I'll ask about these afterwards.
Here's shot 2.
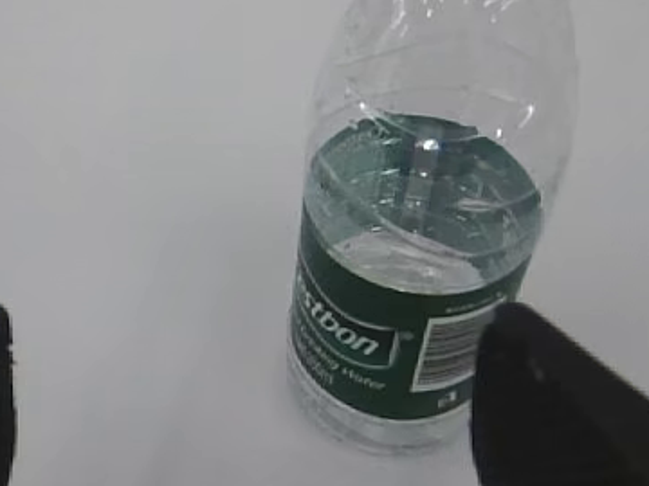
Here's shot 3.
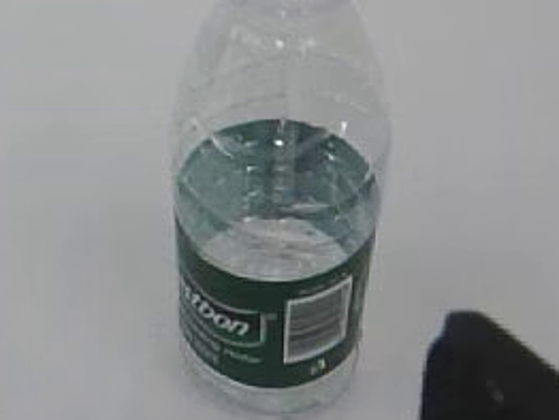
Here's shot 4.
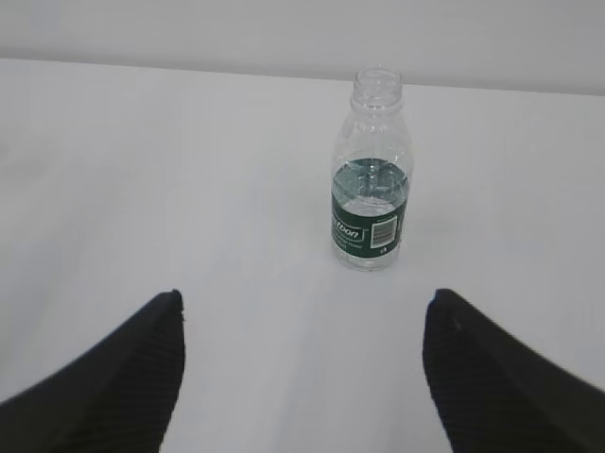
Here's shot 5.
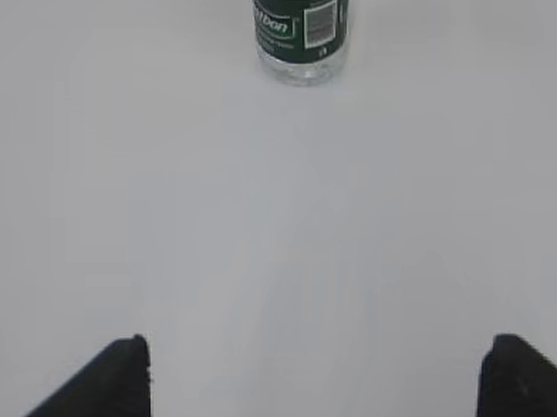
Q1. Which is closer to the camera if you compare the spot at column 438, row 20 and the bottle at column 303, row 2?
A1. Closer: the bottle at column 303, row 2

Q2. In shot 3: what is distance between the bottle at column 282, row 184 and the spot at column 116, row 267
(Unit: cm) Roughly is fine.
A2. It's about 13 centimetres.

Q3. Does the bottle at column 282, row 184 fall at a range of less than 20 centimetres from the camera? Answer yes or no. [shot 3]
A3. no

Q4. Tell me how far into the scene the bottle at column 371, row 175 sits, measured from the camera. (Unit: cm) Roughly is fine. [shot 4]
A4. Depth: 32 centimetres.

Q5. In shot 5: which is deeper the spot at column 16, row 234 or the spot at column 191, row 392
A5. the spot at column 16, row 234

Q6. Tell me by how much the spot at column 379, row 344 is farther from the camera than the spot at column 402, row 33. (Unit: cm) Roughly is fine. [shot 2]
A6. 5 centimetres.

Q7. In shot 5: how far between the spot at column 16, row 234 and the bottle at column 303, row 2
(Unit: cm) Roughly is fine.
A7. roughly 21 centimetres

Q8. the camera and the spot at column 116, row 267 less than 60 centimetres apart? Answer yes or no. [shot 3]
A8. yes

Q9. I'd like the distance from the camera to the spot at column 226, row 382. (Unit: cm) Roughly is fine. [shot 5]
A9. Roughly 35 centimetres.

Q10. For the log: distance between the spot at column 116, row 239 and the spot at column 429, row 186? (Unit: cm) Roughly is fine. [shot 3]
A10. Around 12 centimetres, point to point.

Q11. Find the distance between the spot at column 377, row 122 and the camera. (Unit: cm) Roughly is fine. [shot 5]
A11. Approximately 43 centimetres.

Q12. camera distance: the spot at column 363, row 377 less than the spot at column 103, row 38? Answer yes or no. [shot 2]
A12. yes

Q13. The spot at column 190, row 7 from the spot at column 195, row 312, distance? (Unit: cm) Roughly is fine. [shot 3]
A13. 21 centimetres or so.

